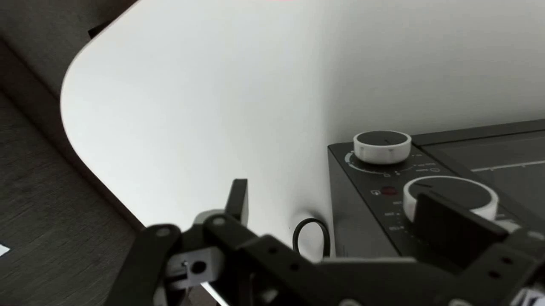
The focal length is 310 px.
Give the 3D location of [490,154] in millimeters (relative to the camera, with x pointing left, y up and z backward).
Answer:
(-172, 0, -249)

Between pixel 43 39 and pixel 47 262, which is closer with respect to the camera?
pixel 47 262

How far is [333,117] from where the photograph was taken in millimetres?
309

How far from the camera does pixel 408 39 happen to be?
0.291m

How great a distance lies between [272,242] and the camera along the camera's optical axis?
95 millimetres

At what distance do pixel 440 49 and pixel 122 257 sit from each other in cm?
76.4

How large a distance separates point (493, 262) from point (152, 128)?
11.27 inches

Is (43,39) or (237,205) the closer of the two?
(237,205)

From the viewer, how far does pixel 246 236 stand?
0.345 feet

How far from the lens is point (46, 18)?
931 mm

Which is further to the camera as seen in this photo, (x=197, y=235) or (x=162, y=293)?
(x=197, y=235)

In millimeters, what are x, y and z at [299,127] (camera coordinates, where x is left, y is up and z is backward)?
(-24, 27, -310)

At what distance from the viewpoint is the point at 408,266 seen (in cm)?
9.4

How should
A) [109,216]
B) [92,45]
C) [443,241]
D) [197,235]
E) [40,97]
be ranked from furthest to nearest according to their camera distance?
1. [40,97]
2. [109,216]
3. [92,45]
4. [443,241]
5. [197,235]

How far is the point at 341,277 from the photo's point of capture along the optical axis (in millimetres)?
87

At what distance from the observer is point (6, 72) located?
0.837 m

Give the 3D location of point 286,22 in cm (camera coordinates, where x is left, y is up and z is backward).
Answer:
(-1.1, 11.9, -28.2)

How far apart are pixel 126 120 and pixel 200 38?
0.106 m

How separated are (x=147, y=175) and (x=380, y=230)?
0.238 meters

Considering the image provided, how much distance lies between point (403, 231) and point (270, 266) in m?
0.103

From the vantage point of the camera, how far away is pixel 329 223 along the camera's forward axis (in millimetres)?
340

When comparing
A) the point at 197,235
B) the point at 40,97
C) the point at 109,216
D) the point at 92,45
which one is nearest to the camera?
the point at 197,235

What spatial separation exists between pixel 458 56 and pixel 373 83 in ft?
0.276
